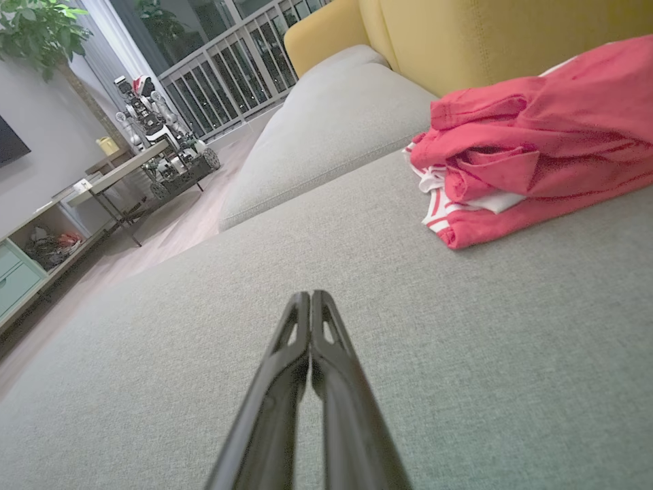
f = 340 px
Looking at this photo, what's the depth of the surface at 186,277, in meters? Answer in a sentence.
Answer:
The z-distance from the camera to the surface at 186,277 is 0.428 meters.
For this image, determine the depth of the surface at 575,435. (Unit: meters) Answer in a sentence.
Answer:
The depth of the surface at 575,435 is 0.146 meters.
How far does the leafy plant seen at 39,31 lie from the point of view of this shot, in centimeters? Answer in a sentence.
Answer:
The leafy plant seen at 39,31 is at a depth of 269.0 centimeters.
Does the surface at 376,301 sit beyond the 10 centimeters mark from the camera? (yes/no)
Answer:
yes
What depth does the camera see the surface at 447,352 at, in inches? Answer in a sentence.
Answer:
Looking through the camera, the surface at 447,352 is about 7.7 inches away.
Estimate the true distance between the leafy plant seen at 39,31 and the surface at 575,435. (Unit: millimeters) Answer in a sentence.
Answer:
Measured in 3D, the distance from the leafy plant seen at 39,31 to the surface at 575,435 is 4032 millimeters.
